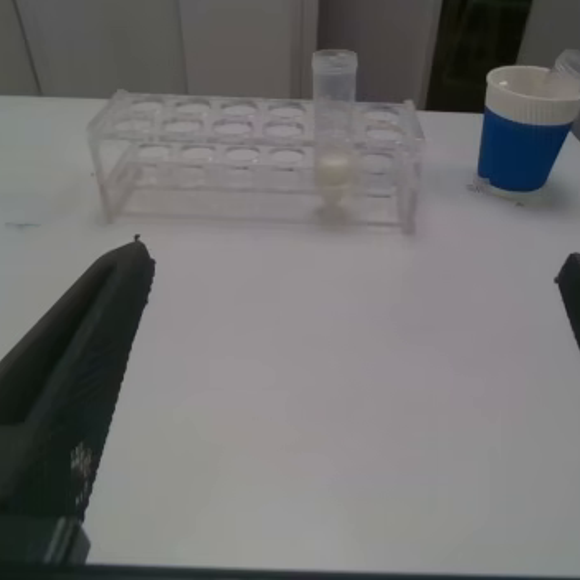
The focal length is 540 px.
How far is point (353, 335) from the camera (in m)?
0.327
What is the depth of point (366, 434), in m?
0.273
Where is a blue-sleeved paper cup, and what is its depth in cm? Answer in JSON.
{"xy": [529, 119], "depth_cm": 40.5}
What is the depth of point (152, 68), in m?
1.340
